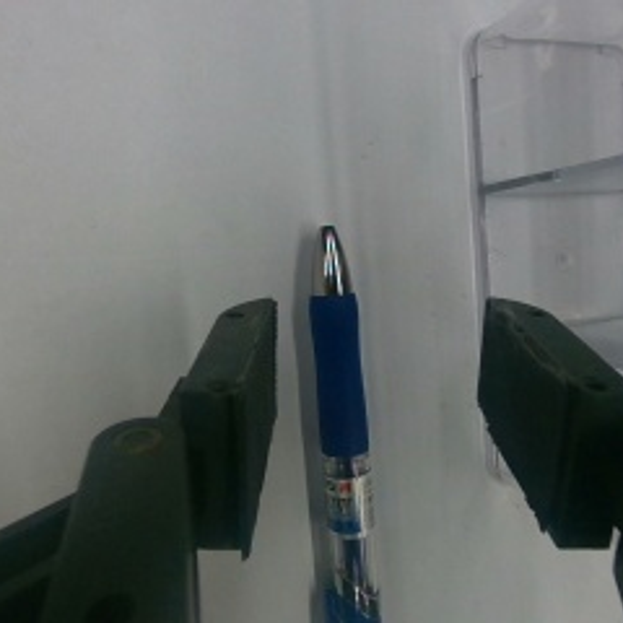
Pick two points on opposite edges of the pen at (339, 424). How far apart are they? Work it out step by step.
Actual span: about 1.1 cm
Endpoints: (321, 425), (365, 423)
Span in pixels = sqrt((365 - 321)^2 + (425 - 423)^2) = 44 px
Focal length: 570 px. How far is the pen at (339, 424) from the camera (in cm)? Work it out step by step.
Depth = focal length * actual span / span in pixels = 570 * 1.1 / 44 = 14.2 cm
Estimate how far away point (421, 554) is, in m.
0.160
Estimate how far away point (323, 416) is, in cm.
13.7
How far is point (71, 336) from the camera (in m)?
0.122
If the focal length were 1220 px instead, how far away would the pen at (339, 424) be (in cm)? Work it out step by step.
Depth = focal length * actual span / span in pixels = 1220 * 1.1 / 44 = 30.5 cm
